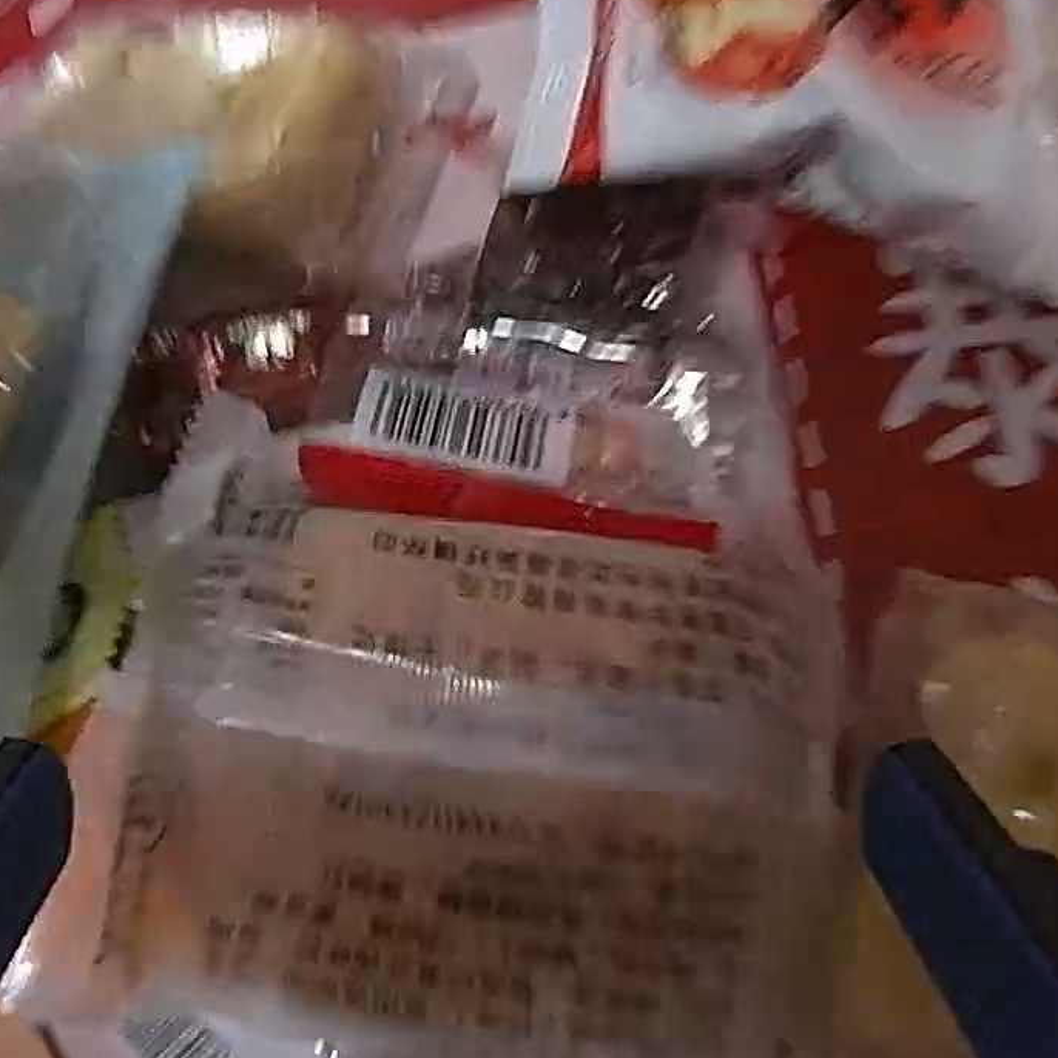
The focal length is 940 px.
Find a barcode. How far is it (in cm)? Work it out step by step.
Pixel: (415, 415)
Edges: (363, 403), (551, 444)
Size in the image = √((551 − 363)² + (444 − 403)²) = 192 px
Real size ≈ 3.5 cm
Distance from the camera = focal length × real size / size in the image = 940 × 3.5 / 192 = 17.1 cm
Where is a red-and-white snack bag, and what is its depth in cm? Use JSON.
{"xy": [733, 11], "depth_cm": 14.9}
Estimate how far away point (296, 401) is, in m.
0.170
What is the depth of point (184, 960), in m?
0.104
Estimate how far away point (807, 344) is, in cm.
17.2
